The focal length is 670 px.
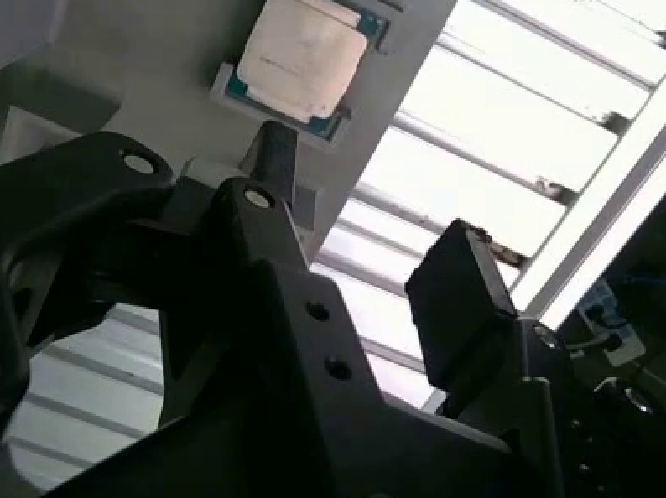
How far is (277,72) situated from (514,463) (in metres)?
0.204

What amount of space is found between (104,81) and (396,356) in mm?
203

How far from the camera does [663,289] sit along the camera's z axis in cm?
128.5

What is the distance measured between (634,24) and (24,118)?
0.248m

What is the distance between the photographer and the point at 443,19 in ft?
0.872

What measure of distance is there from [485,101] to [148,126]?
0.486 ft

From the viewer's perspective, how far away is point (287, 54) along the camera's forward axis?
25.9cm

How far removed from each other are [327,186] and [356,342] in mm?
221

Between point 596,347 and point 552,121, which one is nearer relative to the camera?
point 552,121

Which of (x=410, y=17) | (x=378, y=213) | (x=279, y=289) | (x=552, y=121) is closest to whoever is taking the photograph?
(x=279, y=289)

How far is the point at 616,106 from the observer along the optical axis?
0.292 m

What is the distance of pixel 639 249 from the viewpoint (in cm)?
124.8

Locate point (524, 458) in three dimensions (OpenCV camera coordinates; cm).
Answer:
(2.6, 2.8, 9.1)

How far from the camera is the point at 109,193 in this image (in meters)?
0.097

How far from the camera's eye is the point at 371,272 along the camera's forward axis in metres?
0.335

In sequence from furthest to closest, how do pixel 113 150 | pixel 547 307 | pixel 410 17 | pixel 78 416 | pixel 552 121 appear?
1. pixel 78 416
2. pixel 547 307
3. pixel 552 121
4. pixel 410 17
5. pixel 113 150

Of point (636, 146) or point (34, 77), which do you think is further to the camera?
point (636, 146)

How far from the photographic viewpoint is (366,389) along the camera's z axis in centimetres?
7.8

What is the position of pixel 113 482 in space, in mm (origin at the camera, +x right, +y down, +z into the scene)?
(-21, 22, 63)

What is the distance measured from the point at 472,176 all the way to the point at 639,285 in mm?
1111

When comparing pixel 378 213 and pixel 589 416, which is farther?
pixel 378 213

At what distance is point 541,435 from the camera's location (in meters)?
0.091

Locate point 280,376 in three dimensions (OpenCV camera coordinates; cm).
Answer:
(-0.6, 1.5, 7.6)
